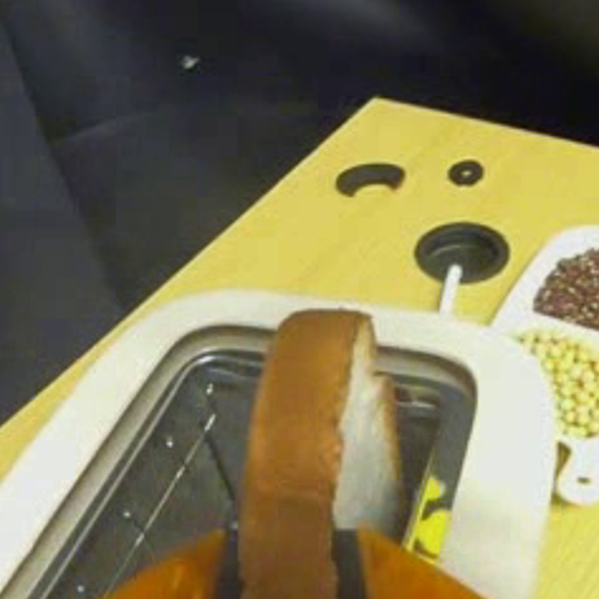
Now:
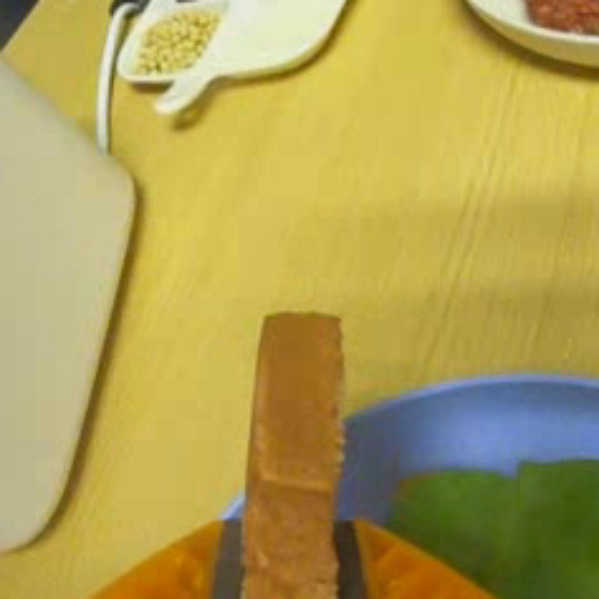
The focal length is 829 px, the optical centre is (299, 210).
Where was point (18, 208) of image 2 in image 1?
out of view
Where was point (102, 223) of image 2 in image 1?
out of view
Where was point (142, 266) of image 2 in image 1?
out of view
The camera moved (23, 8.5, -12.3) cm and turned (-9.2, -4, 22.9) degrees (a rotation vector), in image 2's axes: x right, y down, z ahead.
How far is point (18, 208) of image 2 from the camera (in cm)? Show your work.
Same point in image 1: out of view, so can't triangulate
Depth by eye ≈ 33.4 cm
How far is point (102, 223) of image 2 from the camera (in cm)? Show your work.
Same point in image 1: out of view, so can't triangulate
Depth by eye ≈ 38.0 cm
